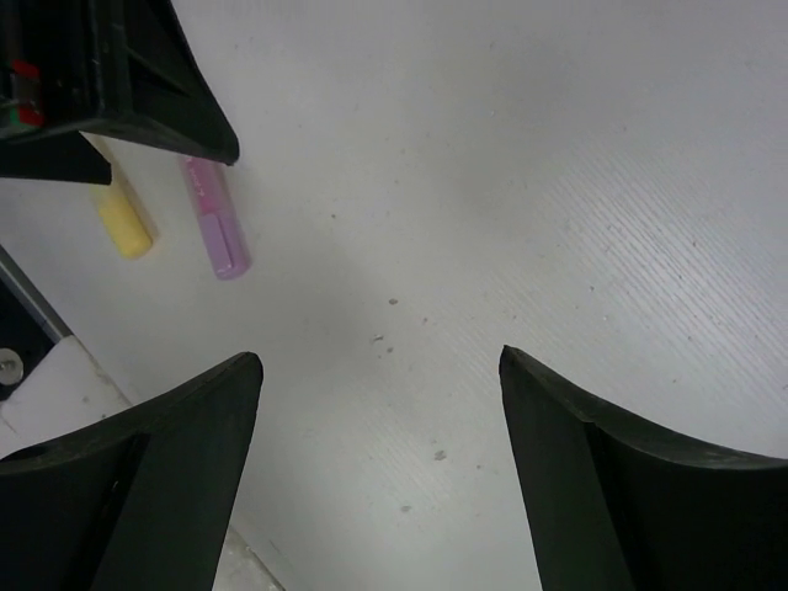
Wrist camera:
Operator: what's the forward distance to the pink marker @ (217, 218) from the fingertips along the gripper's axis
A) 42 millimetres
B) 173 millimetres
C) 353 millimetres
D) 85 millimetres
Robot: B
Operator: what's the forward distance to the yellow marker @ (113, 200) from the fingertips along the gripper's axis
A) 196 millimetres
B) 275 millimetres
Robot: A
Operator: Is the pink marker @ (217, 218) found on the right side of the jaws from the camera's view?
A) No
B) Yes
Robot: A
